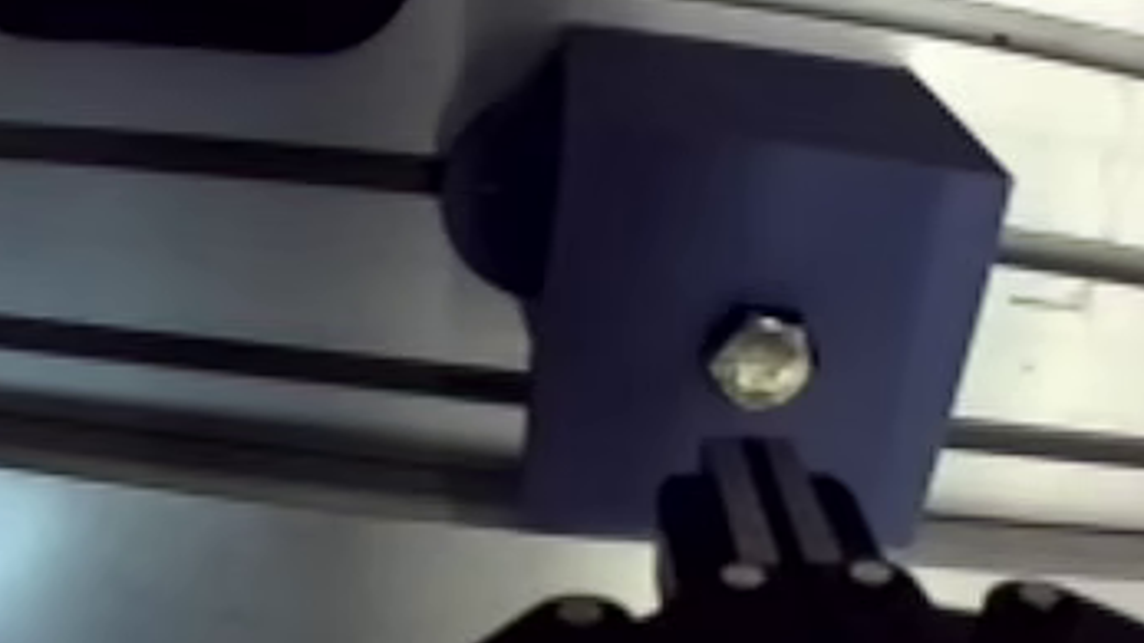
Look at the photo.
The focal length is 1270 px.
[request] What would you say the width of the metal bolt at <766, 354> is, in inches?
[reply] 0.7 inches.
